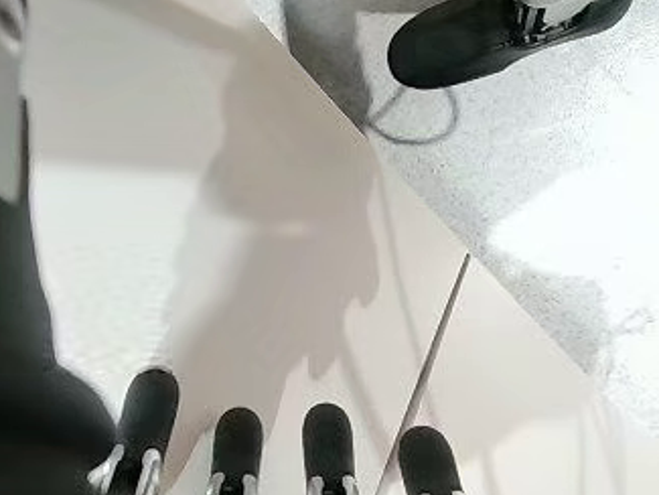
Q1. The surface at (629,80) to the surface at (473,21), how far?
(1) 30.8 centimeters
(2) 14.6 centimeters
A1. 2

Q2. Depth estimate for the surface at (475,179), please.
(1) 37.8 centimeters
(2) 63.9 centimeters
A2. 2

Q3. Camera-to-surface at (595,274) range?
(1) 90.3 centimeters
(2) 194.6 centimeters
(3) 61.5 centimeters
(4) 132.6 centimeters
A3. 3

Q4. Calculate the distance from the surface at (475,179) to the surface at (595,274).
(1) 14.6 centimeters
(2) 30.0 centimeters
(3) 61.8 centimeters
A4. 1

